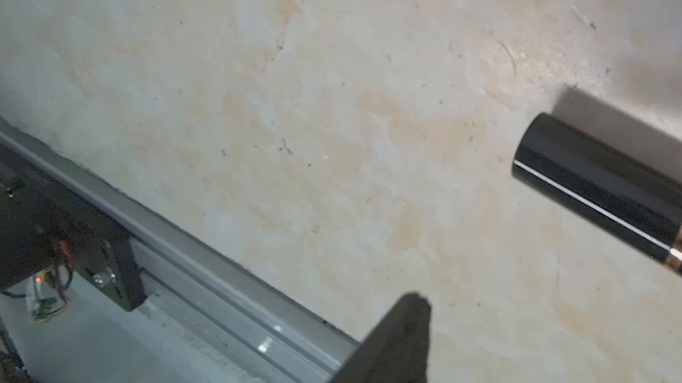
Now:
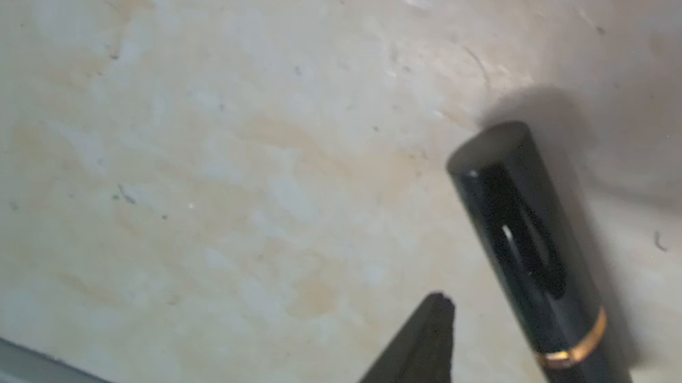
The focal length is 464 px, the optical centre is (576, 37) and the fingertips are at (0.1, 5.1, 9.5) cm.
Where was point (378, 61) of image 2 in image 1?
[440, 51]
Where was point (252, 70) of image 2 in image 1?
[361, 57]
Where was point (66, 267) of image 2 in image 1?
[252, 199]
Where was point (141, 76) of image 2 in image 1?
[296, 61]
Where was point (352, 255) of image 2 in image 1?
[428, 201]
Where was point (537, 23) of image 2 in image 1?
[547, 20]
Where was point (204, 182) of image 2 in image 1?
[333, 140]
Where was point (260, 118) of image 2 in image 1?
[367, 93]
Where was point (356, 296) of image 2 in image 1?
[432, 235]
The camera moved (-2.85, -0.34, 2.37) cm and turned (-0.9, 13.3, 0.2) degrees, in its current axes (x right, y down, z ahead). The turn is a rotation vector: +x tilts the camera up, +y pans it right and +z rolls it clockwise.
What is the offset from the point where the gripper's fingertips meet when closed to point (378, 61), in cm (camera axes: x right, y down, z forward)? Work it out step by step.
Match in image 1: (440, 51)
Lens distortion: small
Without the rotation = (440, 51) rotated by (0.9, -13.3, -0.2) degrees = (312, 45)
Disparity in x = 312 − 378 = -66 px
Pixels from centre = 312 − 576 = -264 px
Depth = (focal length × move right − pixels from centre × move ahead) ÷ disparity = (464 × (-2.85) − (-264) × 2.37) ÷ (-66) = (-1322.4 − (-625.68)) ÷ (-66) = -696.72 ÷ (-66) = 10.6 cm
Right of the camera = (x − centre x) × depth ÷ focal length = (378 − 576) × 10.6 ÷ 464 = -4.5 cm
Down from the camera = (y − centre y) × depth ÷ focal length = (61 − 37) × 10.6 ÷ 464 = 0.5 cm
Offset = (right, down, depth) − fingertips = (-4.5, 0.5, 10.6) − (0.1, 5.1, 9.5) = (-4.6, -4.6, 1.1) cm
Between the fingers? no
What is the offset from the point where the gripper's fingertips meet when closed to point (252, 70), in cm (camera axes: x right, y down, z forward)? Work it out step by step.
Match in image 1: (361, 57)
Lens distortion: small
Without the rotation = (361, 57) rotated by (0.9, -13.3, -0.2) degrees = (212, 53)
Disparity in x = 212 − 252 = -40 px
Pixels from centre = 212 − 576 = -364 px
Depth = (focal length × move right − pixels from centre × move ahead) ÷ disparity = (464 × (-2.85) − (-364) × 2.37) ÷ (-40) = (-1322.4 − (-862.68)) ÷ (-40) = -459.72 ÷ (-40) = 11.5 cm
Right of the camera = (x − centre x) × depth ÷ focal length = (252 − 576) × 11.5 ÷ 464 = -8.0 cm
Down from the camera = (y − centre y) × depth ÷ focal length = (70 − 37) × 11.5 ÷ 464 = 0.8 cm
Offset = (right, down, depth) − fingertips = (-8.0, 0.8, 11.5) − (0.1, 5.1, 9.5) = (-8.1, -4.3, 2.0) cm
Between the fingers? no
